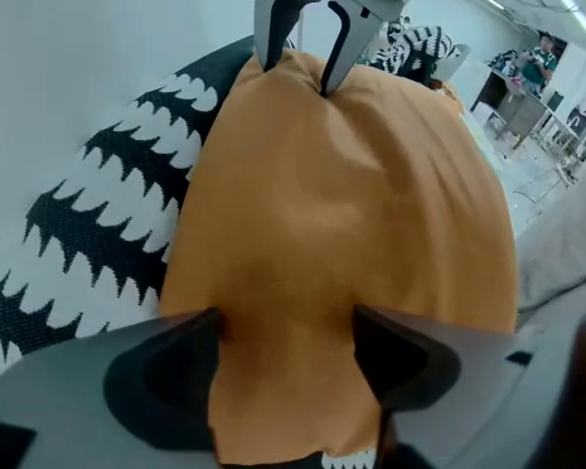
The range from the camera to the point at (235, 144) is 13.9 cm.
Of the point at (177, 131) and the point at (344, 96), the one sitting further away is the point at (344, 96).
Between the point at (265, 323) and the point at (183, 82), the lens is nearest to the point at (265, 323).
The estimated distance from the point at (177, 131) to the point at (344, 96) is 17.6 cm.
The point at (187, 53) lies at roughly 16.5 cm from the camera.
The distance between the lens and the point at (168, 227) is 13.1 cm.
